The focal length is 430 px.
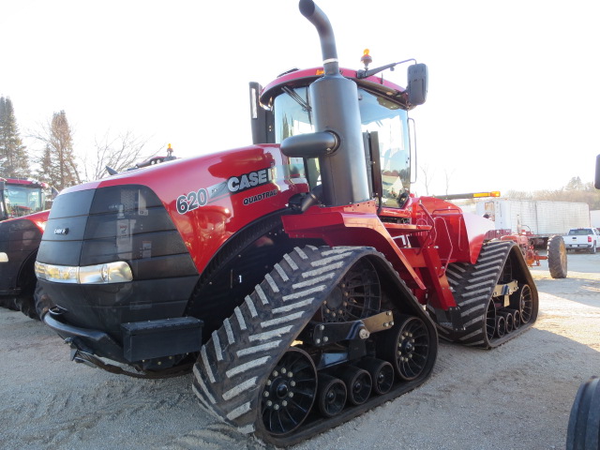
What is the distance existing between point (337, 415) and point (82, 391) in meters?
2.30

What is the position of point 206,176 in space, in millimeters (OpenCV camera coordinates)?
(-619, -320, 2885)

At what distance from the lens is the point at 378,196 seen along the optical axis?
12.0ft

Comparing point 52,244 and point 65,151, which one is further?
point 65,151

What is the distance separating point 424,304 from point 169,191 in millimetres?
3210

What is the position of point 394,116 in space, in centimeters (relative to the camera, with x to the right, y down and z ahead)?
(94, -108, 434)

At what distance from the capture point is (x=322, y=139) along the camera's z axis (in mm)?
2918

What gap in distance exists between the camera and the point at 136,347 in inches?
97.5

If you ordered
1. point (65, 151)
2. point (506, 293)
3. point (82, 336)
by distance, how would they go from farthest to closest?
point (65, 151) > point (506, 293) > point (82, 336)

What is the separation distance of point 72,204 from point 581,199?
83.4m

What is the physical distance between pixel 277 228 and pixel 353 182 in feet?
2.23

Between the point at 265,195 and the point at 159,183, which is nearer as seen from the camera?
the point at 159,183

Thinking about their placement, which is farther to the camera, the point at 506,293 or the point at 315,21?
the point at 506,293

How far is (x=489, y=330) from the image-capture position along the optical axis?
5137 millimetres

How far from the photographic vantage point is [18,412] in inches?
133

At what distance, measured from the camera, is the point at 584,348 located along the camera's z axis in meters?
4.84

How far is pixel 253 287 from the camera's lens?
3.21 m

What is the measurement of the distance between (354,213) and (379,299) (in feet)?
2.55

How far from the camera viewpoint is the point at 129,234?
2562 millimetres

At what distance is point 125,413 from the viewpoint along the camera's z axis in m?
3.29

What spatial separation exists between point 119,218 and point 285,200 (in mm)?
1285

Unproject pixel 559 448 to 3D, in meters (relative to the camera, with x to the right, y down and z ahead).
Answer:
(1.60, 1.38, 2.69)

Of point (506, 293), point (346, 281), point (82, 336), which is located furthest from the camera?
point (506, 293)
